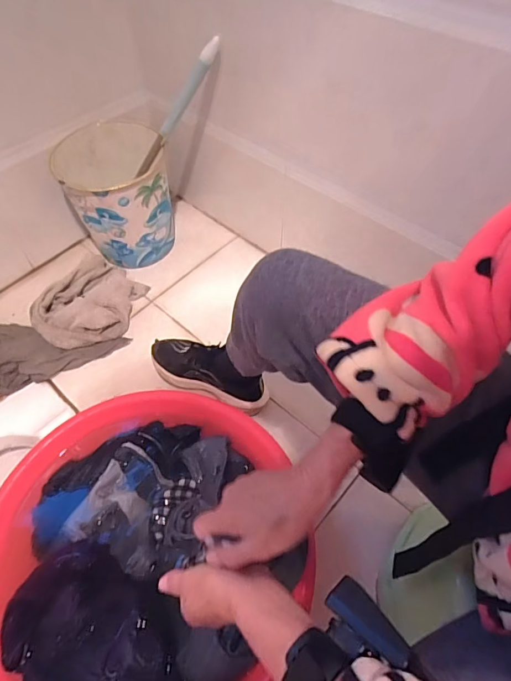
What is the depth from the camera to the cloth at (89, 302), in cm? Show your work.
Opposite edges: (111, 264), (57, 347)
Real size parallel to the image plane ≈ 23.8 cm
Size in pixels = sqrt((111 - 57)^2 + (347 - 264)^2) = 99 px
Focal length ≈ 420 px
Depth = focal length * real size / size in pixels = 420 * 23.8 / 99 = 101.0 cm
